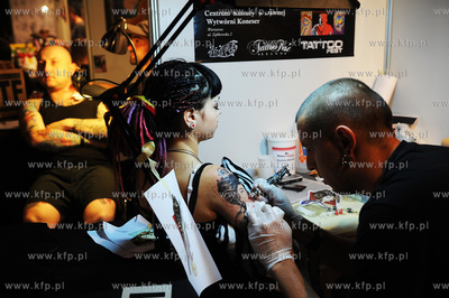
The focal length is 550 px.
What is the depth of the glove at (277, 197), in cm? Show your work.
Edges: (255, 180), (301, 219)
Actual span ≈ 14.7 cm
Span in pixels = √((301 − 255)² + (219 − 180)²) = 60 px
Depth = focal length × actual span / span in pixels = 550 × 14.7 / 60 = 134.8 cm
